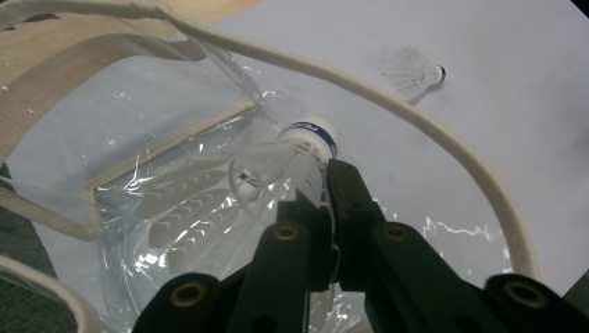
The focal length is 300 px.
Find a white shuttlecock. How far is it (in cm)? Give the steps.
Position in the image: (414, 74)
Edge pixels: (389, 61), (428, 87)
Size in the image = sqrt((428 - 389)^2 + (87 - 61)^2) = 47 px
True size ≈ 6.2 cm
Distance = focal length * true size / size in the image = 300 * 6.2 / 47 = 39.6 cm
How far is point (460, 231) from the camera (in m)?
0.346
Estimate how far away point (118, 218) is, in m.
0.290
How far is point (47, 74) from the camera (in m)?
0.196
